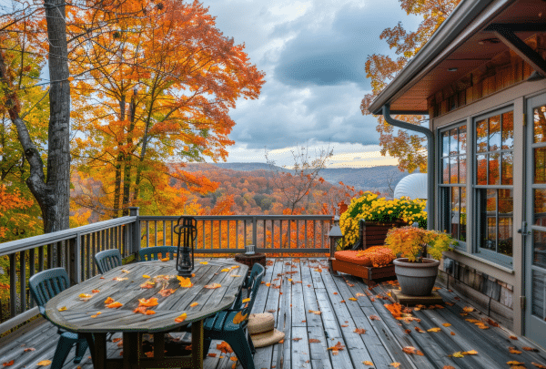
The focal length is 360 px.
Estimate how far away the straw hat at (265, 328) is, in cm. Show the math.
Opposite edges: (248, 333), (284, 333)
True span ≈ 29.2 cm
Span in pixels = 284 − 248 = 36 px
Depth = focal length × true span ÷ span in pixels = 360 × 29.2 ÷ 36 = 292.0 cm
